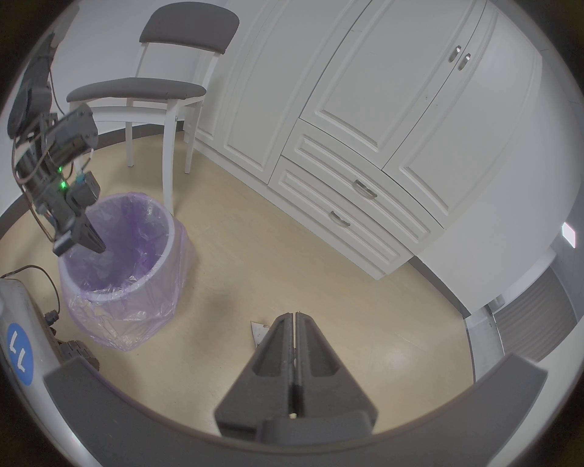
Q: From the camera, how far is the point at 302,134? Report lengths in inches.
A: It's 23.5 in away.
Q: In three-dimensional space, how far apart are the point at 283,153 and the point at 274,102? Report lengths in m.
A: About 0.239 m, straight-line.
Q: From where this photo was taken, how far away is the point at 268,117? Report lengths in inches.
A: Somewhere near 24.2 in.
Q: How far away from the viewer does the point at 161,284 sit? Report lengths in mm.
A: Estimated at 200 mm.
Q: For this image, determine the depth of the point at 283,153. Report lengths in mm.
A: 680 mm or so.
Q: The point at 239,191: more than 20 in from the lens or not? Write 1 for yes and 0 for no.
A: 1
